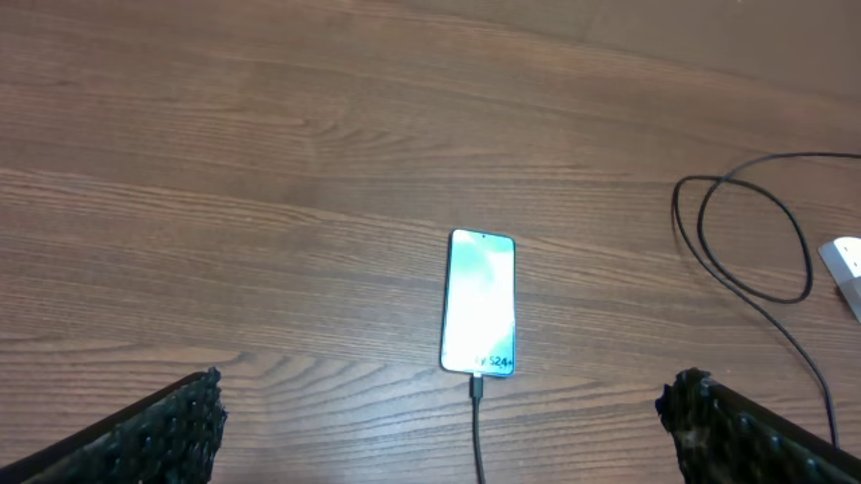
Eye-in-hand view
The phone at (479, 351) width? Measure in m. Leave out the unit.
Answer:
0.076
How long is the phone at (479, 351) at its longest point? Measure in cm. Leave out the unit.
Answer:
15.7
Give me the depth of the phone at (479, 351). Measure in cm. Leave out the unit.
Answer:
44.5
